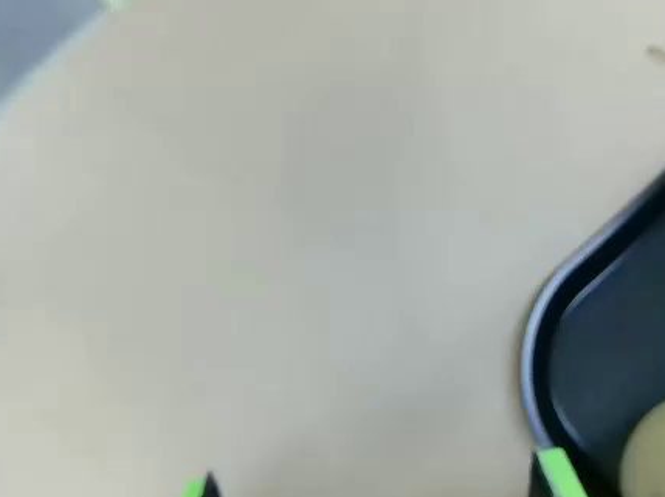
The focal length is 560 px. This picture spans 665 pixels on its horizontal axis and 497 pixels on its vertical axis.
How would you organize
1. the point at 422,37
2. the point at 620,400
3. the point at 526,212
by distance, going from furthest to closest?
the point at 422,37 → the point at 526,212 → the point at 620,400

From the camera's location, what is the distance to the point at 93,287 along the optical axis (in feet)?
0.900

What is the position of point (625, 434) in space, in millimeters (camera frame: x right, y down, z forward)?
(124, 78, 208)

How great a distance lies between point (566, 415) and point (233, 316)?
154mm

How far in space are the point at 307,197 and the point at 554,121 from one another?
12.1cm

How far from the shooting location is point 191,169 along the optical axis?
10.87 inches

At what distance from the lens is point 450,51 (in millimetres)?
262

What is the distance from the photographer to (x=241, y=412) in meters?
0.246

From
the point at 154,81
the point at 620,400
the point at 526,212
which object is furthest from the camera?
the point at 154,81

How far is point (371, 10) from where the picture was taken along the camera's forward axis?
276mm

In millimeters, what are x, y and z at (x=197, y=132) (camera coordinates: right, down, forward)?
(-69, -60, 280)

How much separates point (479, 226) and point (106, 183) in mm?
192

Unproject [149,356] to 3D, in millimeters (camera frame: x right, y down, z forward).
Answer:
(-88, 52, 260)

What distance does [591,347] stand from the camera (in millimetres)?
219

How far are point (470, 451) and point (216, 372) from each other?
11.9 centimetres

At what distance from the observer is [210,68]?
287 mm

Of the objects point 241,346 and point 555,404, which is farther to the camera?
point 241,346

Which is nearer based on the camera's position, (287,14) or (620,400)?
(620,400)

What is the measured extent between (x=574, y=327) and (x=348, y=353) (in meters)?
0.098

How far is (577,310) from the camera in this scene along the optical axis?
0.224 m

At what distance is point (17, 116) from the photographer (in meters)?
0.312

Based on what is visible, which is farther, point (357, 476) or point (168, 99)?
point (168, 99)

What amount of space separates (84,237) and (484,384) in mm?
213
